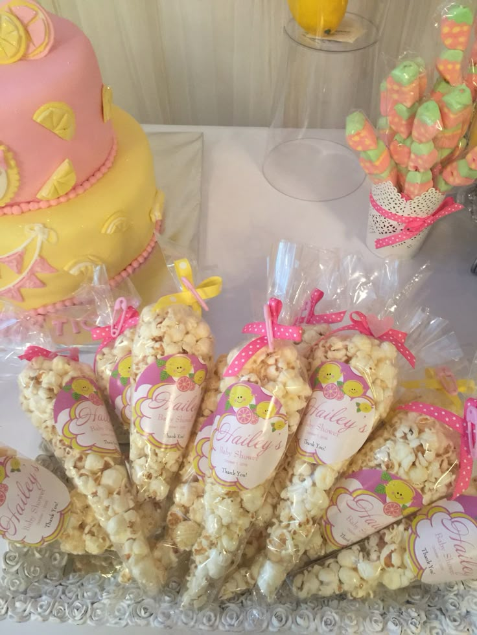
### From this photo, how wide is the yellow ribbon bow at <189, 285>?
6.0 cm

### From this photo, how wide is the favor tag with pink border at <246, 437>?
5.4 cm

### Which would the camera see as farther away: the favor tag with pink border at <246, 437> or the pink polka dot ribbon bow at <412, 221>?
The pink polka dot ribbon bow

### So which is larger, the clear plastic wrapper at <250, 427> or else the favor tag with pink border at <246, 437>?
The clear plastic wrapper

### Given the yellow ribbon bow at <189, 285> and the clear plastic wrapper at <250, 427>, return the one closer to the camera.
The clear plastic wrapper

### Tell me the actual length of the pink polka dot ribbon bow at <412, 221>.
9.5 cm

